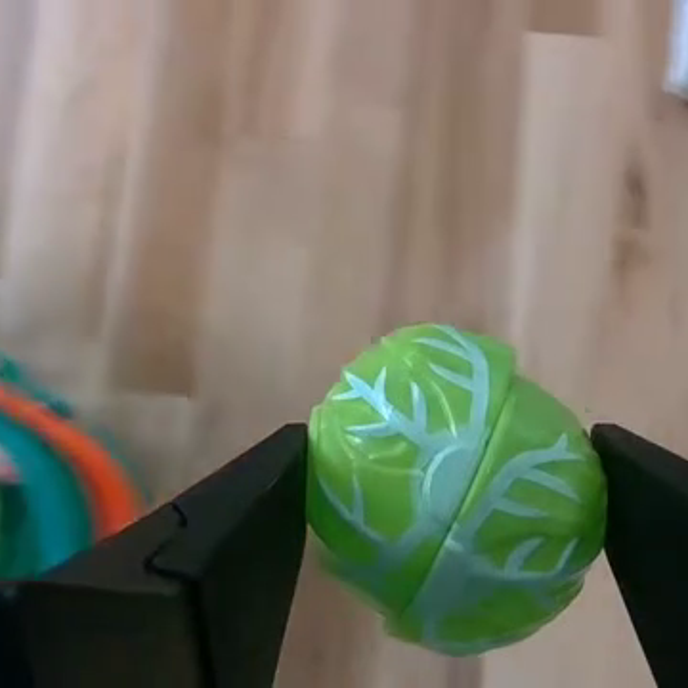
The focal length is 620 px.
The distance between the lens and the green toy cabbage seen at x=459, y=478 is 8.7 cm.
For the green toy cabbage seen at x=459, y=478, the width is 4.8 cm.
